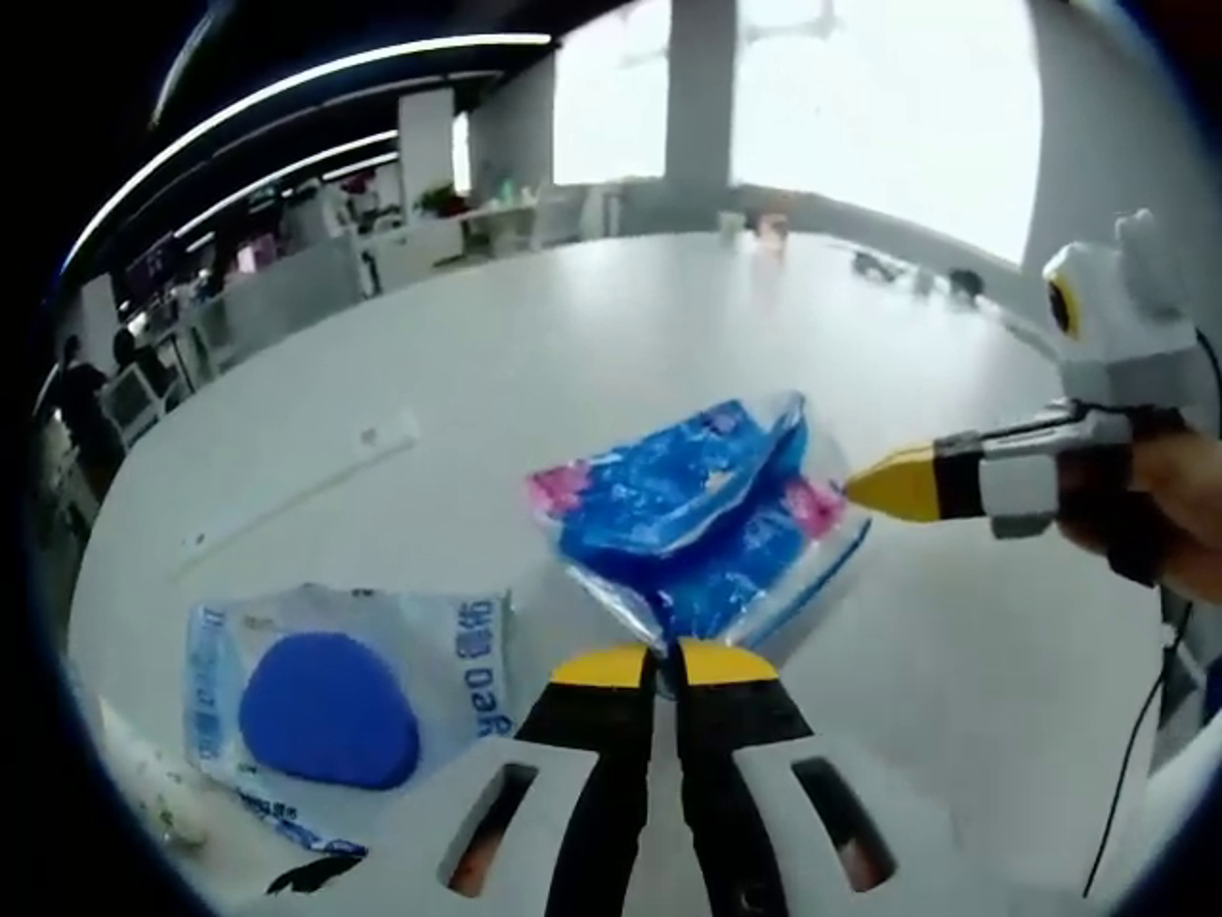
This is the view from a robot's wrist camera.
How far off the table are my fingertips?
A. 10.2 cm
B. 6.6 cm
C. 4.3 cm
C.
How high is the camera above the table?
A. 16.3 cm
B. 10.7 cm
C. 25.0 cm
A.
